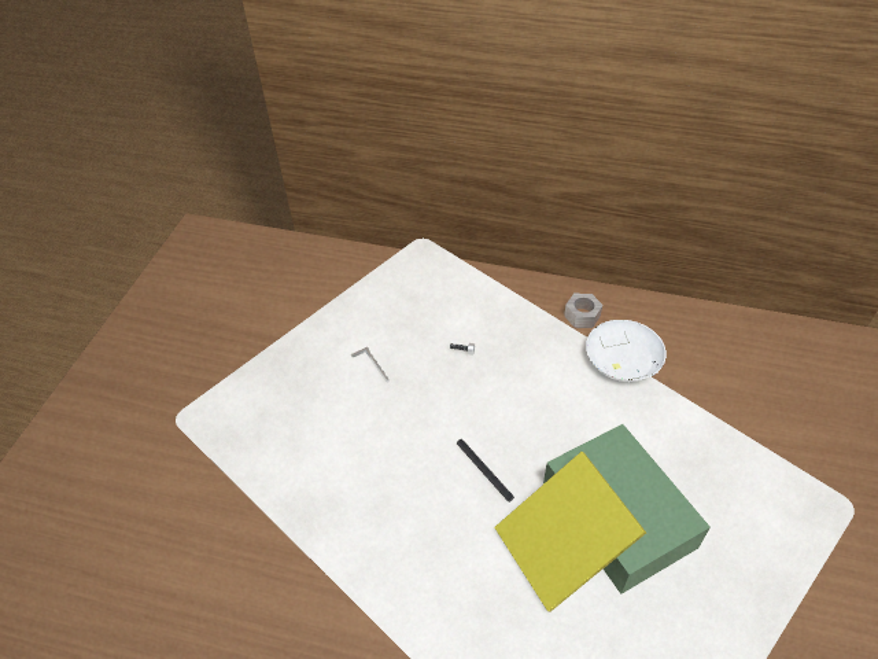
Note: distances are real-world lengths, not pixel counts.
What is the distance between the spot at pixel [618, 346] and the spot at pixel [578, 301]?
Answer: ~6 cm
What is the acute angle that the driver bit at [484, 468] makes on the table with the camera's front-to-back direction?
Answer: ~35 deg
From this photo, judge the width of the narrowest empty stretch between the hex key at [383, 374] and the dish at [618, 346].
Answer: ~19 cm
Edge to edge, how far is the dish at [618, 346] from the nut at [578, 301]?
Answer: ~1 cm
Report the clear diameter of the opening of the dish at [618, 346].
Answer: ~7 cm
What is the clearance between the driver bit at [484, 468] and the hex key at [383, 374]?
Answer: ~10 cm
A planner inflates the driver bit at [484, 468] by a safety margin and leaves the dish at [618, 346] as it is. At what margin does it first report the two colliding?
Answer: ~14 cm
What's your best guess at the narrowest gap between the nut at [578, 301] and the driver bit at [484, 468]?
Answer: ~18 cm
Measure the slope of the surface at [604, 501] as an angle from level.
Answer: ~35 deg
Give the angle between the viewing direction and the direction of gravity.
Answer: ~41 deg
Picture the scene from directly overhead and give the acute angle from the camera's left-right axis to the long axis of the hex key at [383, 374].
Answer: ~59 deg
